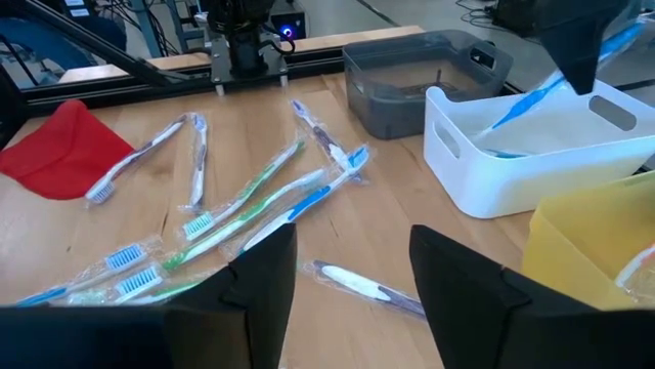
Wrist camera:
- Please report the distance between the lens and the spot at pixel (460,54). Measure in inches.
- 20.6 in
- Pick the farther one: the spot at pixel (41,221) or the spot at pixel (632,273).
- the spot at pixel (41,221)
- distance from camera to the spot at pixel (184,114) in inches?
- 19.5 in
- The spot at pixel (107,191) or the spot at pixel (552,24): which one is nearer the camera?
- the spot at pixel (552,24)
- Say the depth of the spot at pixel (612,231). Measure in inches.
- 11.8 in
